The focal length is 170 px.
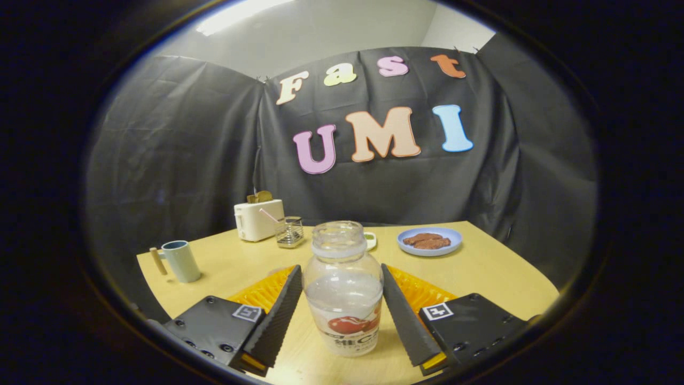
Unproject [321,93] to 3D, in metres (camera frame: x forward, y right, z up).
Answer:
(0.957, -0.158, 0.810)

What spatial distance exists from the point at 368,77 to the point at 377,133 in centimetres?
46.4

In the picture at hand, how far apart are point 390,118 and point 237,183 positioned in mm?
1132

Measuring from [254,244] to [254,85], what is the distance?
1.556 metres

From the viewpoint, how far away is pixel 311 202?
108.5 centimetres

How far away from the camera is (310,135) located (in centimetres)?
102.4

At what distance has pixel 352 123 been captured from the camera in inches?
35.42

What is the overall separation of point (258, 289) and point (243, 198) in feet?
4.221

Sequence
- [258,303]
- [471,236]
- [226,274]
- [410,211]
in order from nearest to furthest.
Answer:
1. [258,303]
2. [226,274]
3. [471,236]
4. [410,211]

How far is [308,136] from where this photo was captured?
1.027 meters

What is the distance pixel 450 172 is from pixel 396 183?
28.3 cm

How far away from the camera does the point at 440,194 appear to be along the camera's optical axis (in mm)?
767

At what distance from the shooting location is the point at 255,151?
1237 mm

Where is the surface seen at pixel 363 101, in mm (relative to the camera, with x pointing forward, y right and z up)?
(854, 99, 644)

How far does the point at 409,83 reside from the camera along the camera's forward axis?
2.392ft

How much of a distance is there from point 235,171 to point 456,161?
54.94 inches

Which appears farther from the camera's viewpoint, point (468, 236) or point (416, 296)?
point (468, 236)

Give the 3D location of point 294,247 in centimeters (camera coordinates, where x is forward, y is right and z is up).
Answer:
(56.4, -17.7, -18.8)

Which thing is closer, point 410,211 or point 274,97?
point 410,211

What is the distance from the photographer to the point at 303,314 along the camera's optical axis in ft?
0.707

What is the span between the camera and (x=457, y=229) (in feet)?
1.843

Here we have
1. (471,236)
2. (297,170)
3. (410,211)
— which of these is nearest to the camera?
(471,236)

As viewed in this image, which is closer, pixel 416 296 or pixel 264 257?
pixel 416 296
